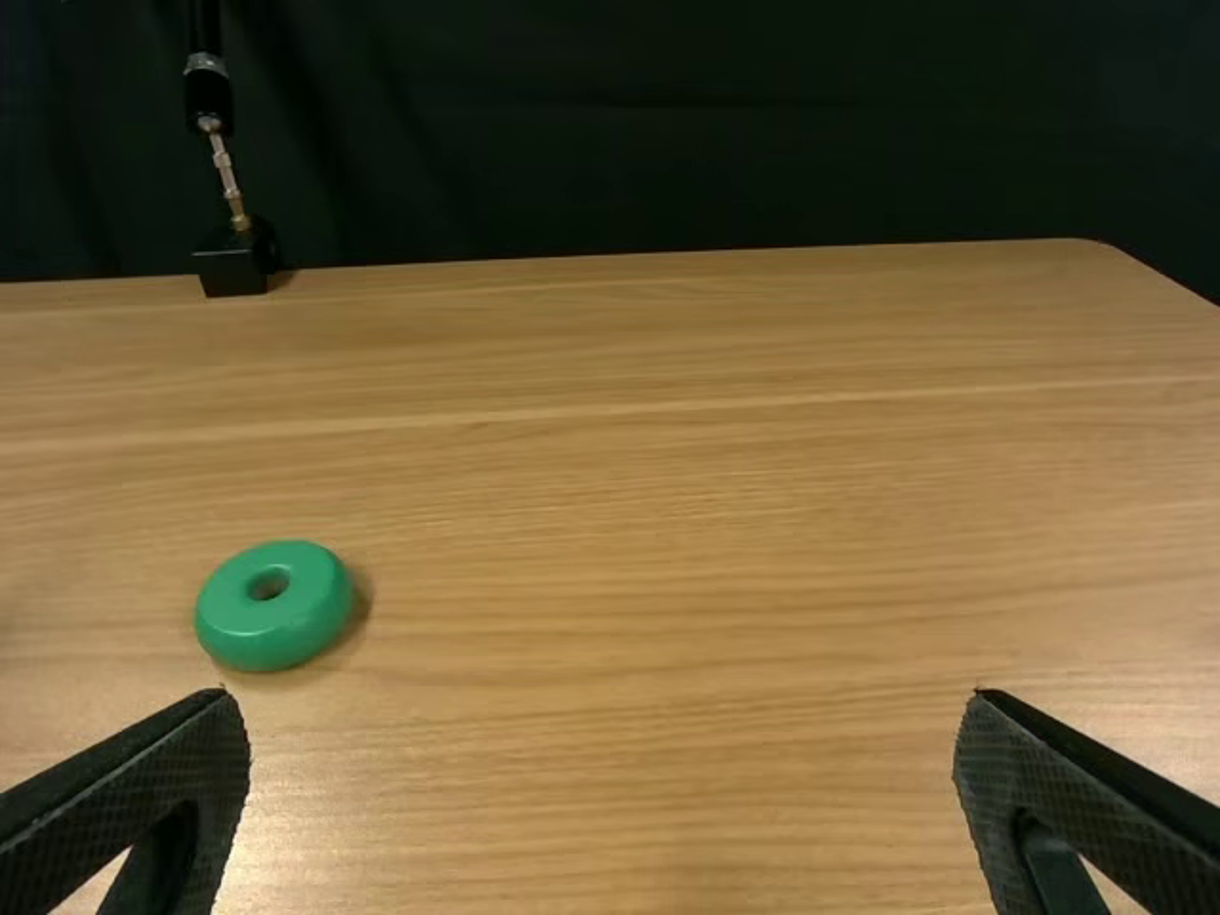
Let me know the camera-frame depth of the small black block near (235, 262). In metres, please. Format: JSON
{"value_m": 0.544}
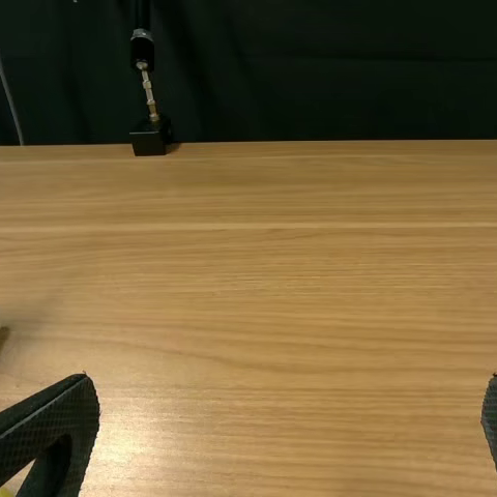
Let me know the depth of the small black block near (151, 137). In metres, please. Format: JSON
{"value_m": 0.564}
